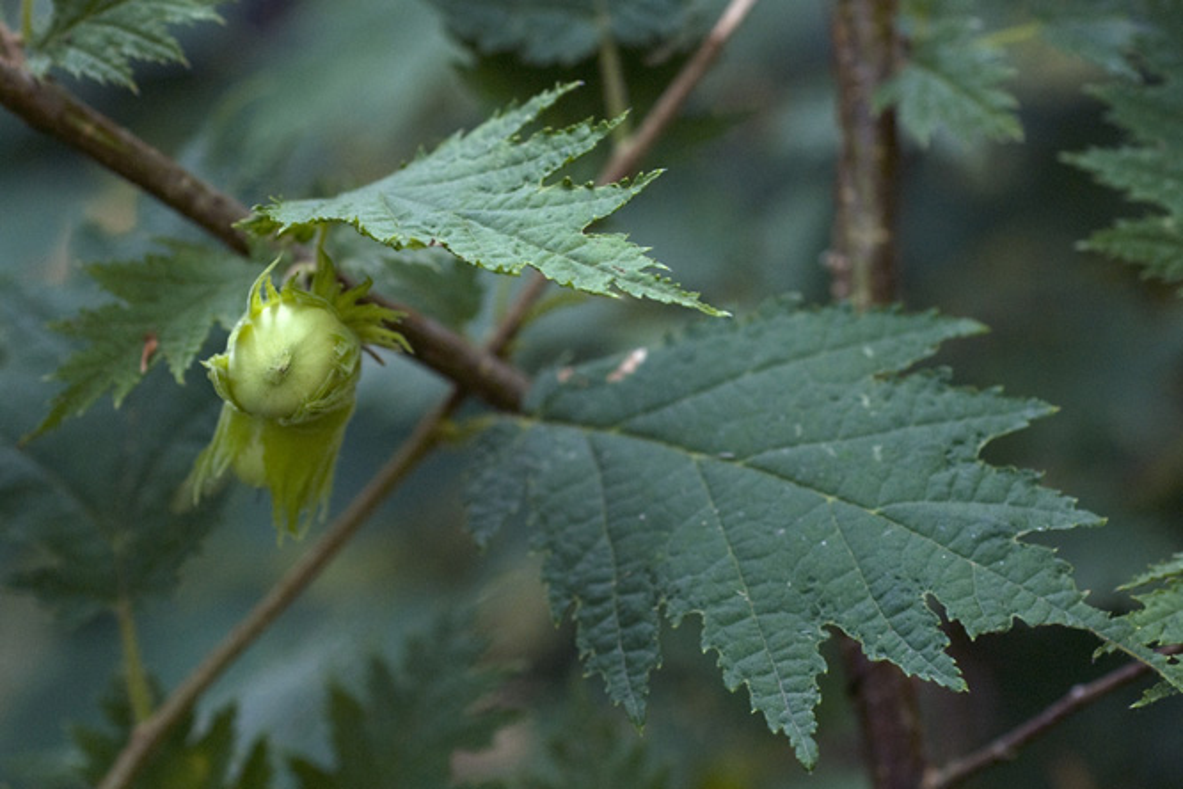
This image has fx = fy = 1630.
* **length estimate for the hairy stem seen at [134, 663]:** 0.019 metres.
* **object width the pale green nut:** 0.018 metres.
* **the pale green nut/the hairy stem seen at [134, 663] farther from lens:** The hairy stem.
* **point-to-point distance the hairy stem seen at [134, 663]–the pale green nut seen at [288, 391]:** 0.089 metres.
* **length estimate for the pale green nut:** 0.030 metres.
